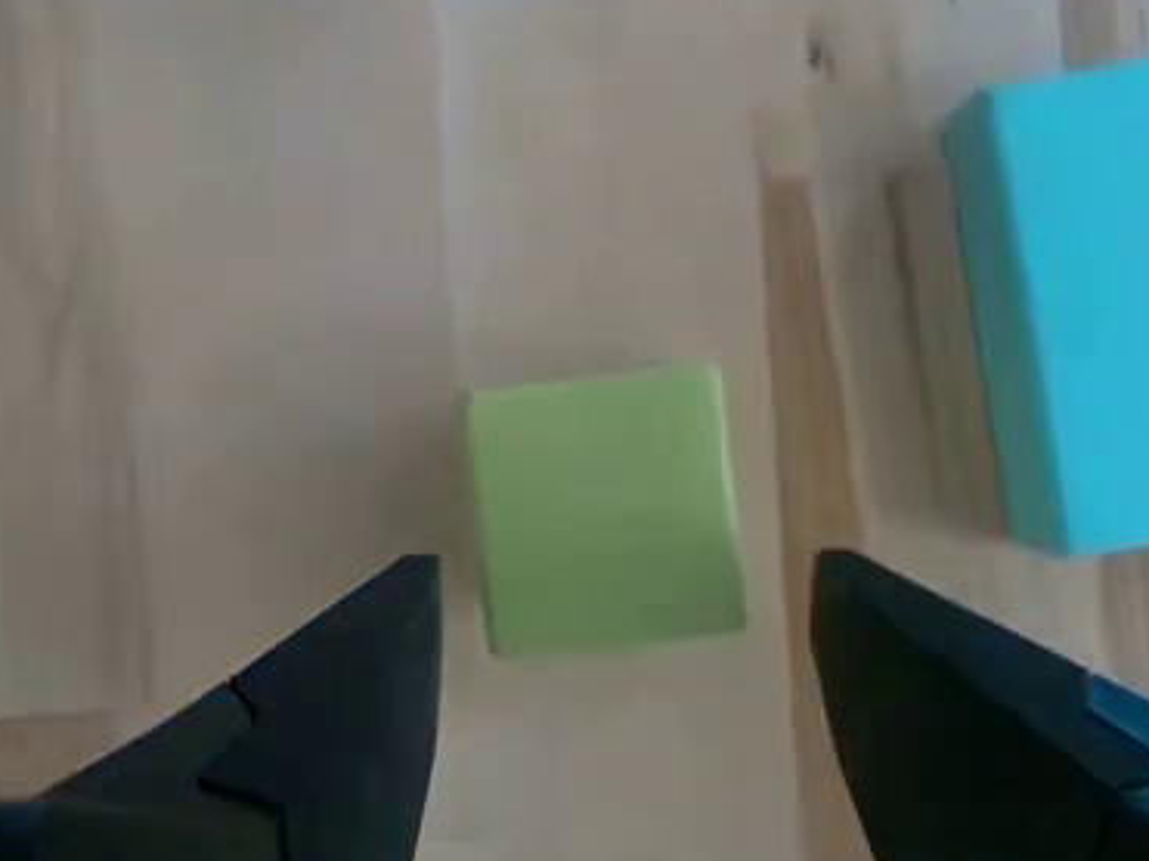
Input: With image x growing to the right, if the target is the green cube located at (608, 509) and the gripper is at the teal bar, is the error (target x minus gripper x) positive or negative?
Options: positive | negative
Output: negative
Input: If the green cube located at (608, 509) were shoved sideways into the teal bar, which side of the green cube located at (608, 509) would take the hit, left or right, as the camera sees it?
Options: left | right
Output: right
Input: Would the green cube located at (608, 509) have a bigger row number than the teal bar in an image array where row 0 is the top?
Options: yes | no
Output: yes
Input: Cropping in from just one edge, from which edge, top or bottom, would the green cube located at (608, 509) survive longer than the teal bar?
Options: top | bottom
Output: top
